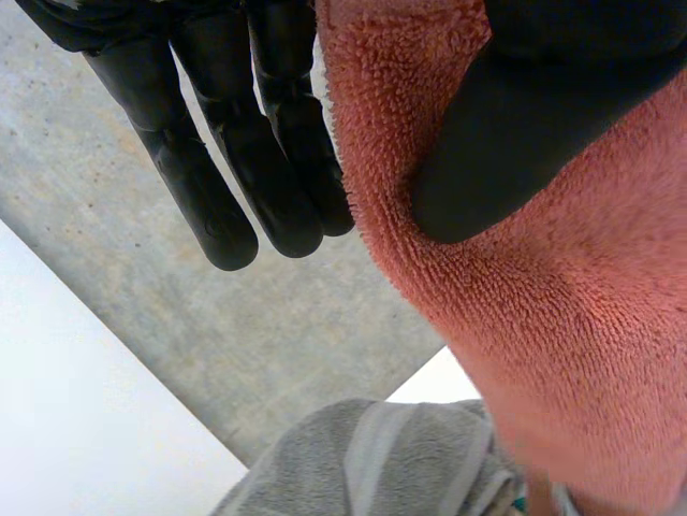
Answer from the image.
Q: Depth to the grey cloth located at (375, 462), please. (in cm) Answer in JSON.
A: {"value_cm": 31}
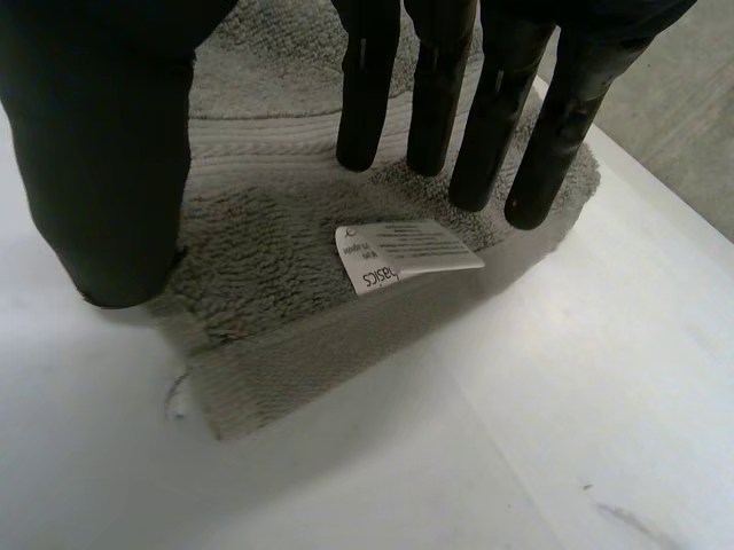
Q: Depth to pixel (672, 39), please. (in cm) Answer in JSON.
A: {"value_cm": 54}
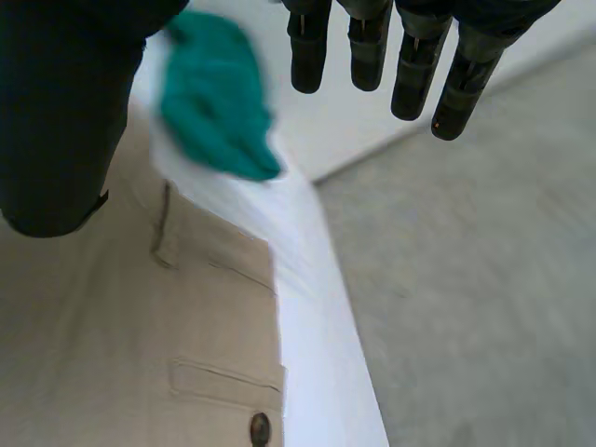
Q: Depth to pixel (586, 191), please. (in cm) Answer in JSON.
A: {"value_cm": 61}
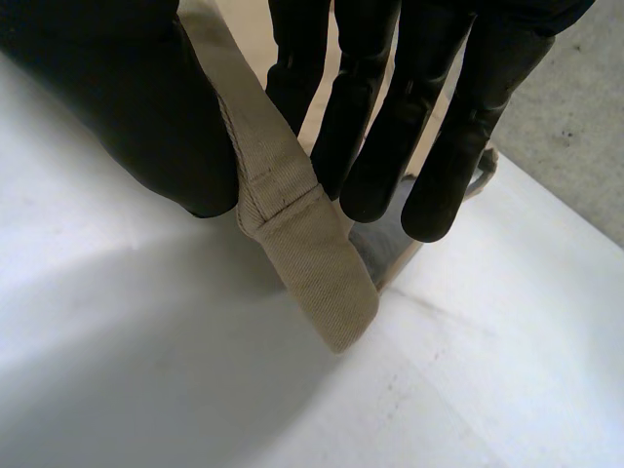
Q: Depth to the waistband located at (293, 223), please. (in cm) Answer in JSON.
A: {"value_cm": 10}
